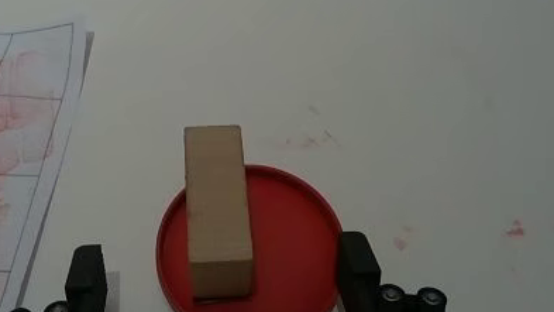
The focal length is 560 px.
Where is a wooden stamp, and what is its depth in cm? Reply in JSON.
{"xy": [219, 213], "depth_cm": 17.2}
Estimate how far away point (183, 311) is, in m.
0.18
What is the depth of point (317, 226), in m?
0.20
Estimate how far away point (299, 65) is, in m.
0.25
